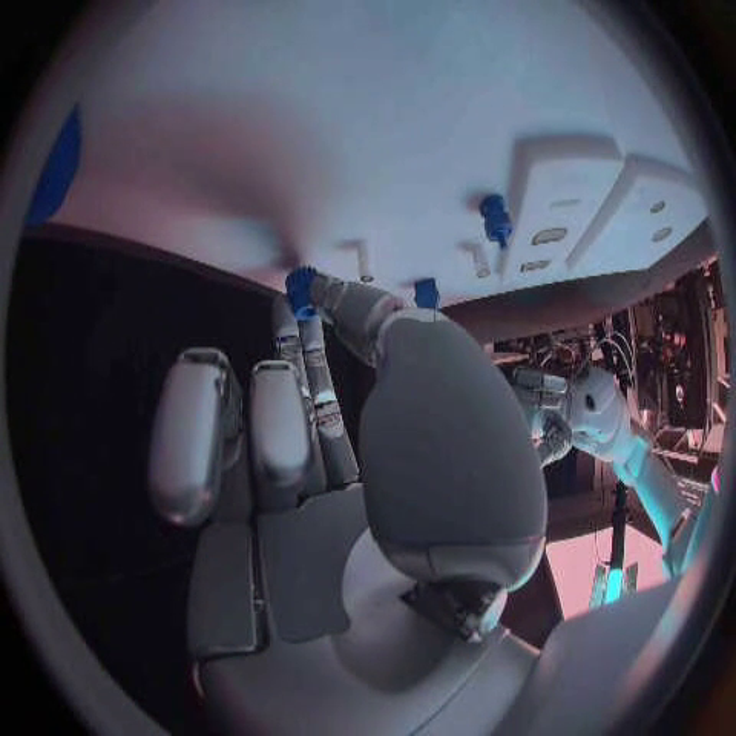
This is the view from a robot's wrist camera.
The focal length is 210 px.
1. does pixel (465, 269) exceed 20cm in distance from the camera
No
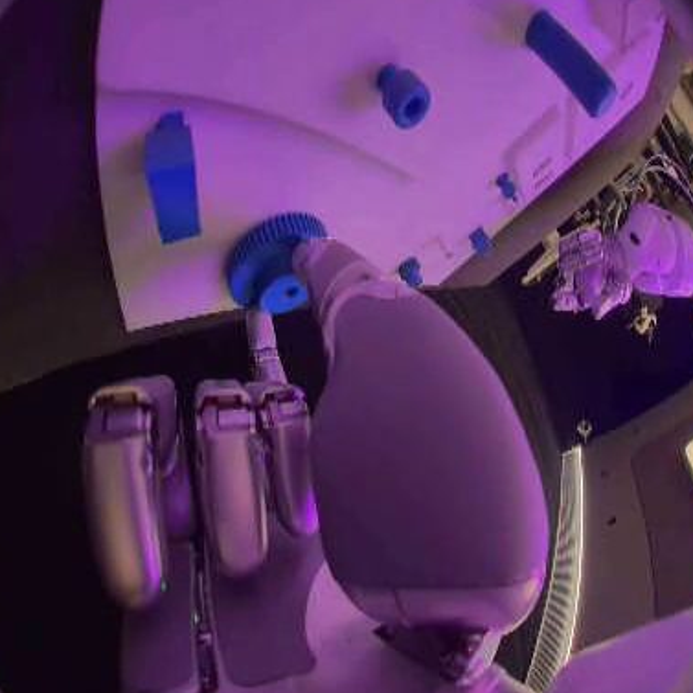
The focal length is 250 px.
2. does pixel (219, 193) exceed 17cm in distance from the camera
No
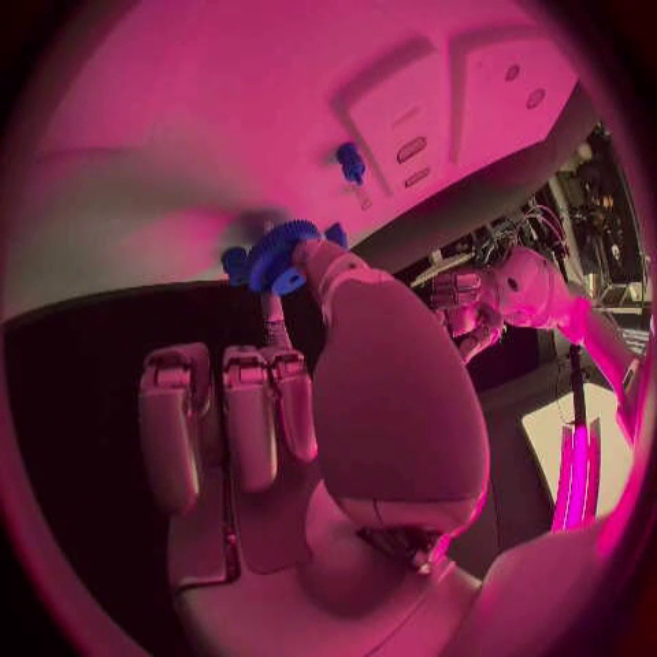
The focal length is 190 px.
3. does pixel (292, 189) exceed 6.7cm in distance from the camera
Yes
